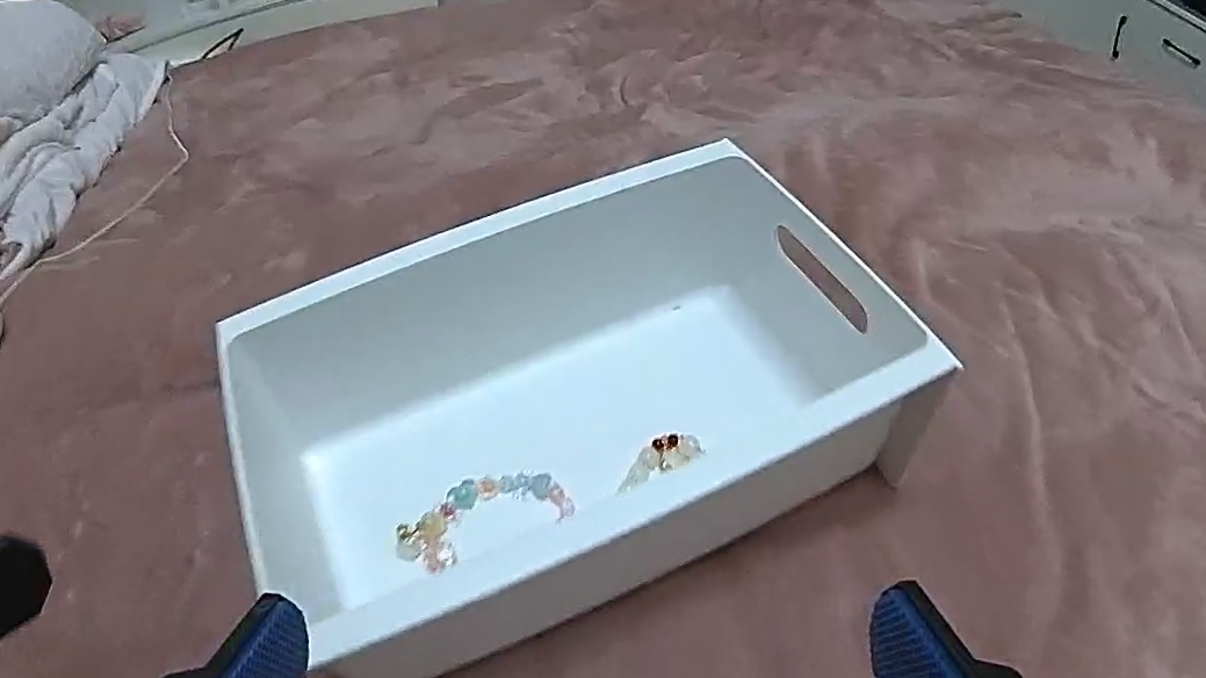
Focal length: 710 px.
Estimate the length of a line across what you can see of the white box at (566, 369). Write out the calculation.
Physical size ≈ 19.0 cm
Edge pixels: (503, 212), (650, 580)
Apparent size = √((650 - 503)² + (580 - 212)²) = 396 px
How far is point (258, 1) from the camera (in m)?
1.03
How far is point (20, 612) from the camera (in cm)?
9.3
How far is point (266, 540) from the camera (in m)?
0.25
